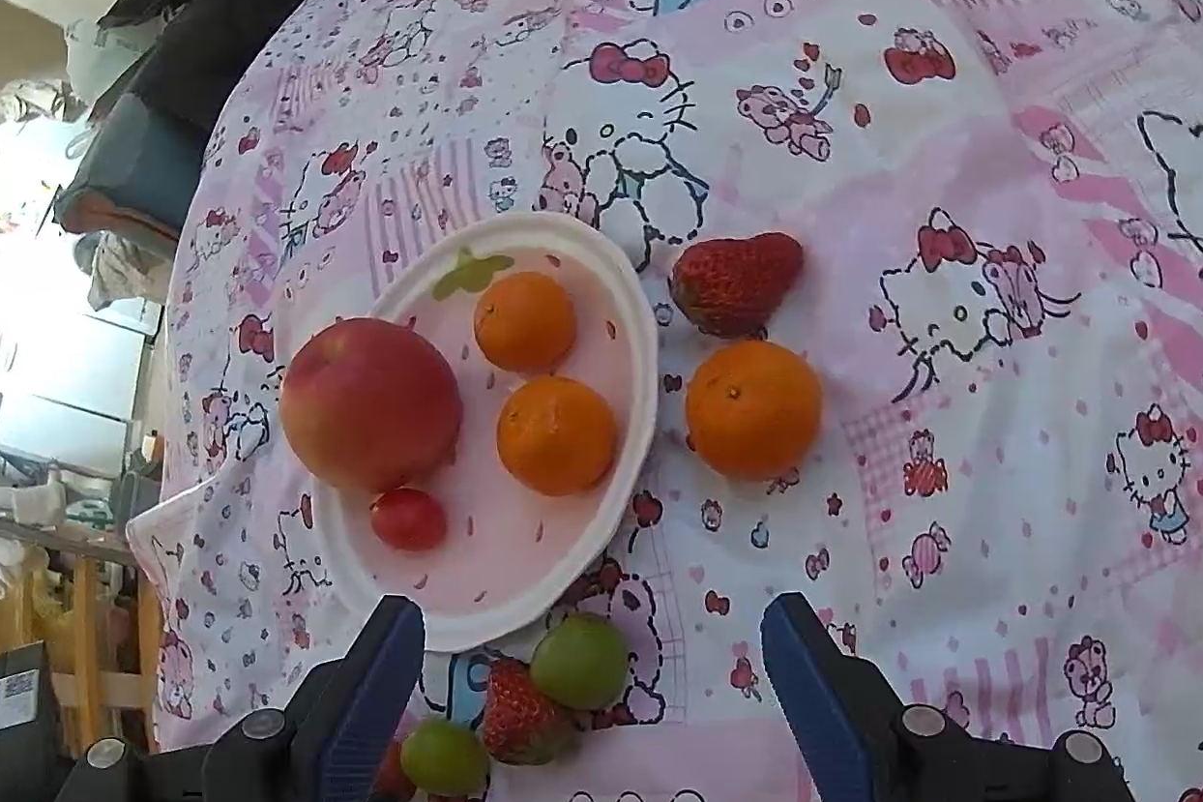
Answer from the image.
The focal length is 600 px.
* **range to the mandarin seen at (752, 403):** 6.5 inches
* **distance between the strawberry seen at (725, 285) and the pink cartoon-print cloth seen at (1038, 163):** 5.0 inches
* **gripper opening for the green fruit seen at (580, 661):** 1.2 inches
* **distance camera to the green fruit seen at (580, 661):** 7.2 inches
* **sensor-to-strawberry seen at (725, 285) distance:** 7.3 inches
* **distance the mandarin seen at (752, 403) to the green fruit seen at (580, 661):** 3.8 inches
